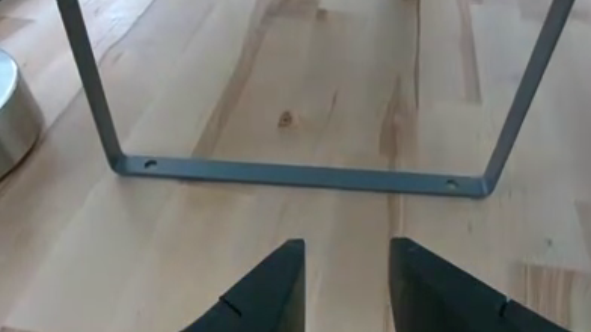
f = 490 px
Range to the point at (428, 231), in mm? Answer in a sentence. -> The point at (428, 231) has a depth from the camera of 251 mm.
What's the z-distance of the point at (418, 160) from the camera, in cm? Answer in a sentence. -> Along the camera's viewing axis, the point at (418, 160) is 28.9 cm out.
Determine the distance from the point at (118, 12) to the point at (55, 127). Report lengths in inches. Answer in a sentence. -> The Euclidean distance from the point at (118, 12) to the point at (55, 127) measures 5.8 in.
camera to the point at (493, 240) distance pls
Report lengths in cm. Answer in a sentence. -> From where the picture was taken, the point at (493, 240) is about 24.8 cm away.
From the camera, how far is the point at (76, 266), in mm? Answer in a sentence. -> The point at (76, 266) has a depth from the camera of 235 mm.
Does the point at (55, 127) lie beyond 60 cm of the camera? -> no
